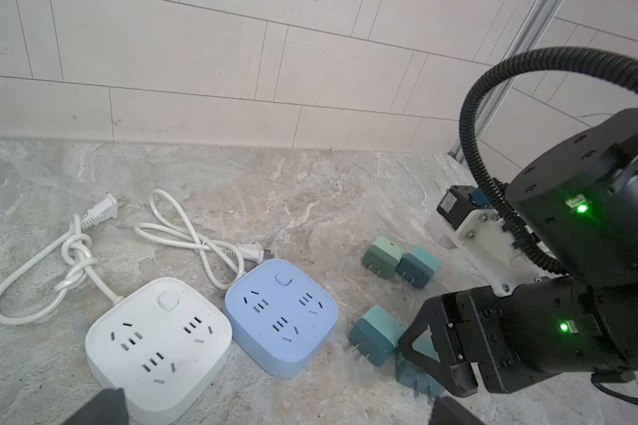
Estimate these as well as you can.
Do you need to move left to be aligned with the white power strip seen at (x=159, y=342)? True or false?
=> True.
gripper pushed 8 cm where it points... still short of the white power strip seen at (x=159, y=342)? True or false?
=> True.
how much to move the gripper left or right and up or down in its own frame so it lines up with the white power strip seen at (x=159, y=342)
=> Left 9.5 cm, down 11.8 cm.
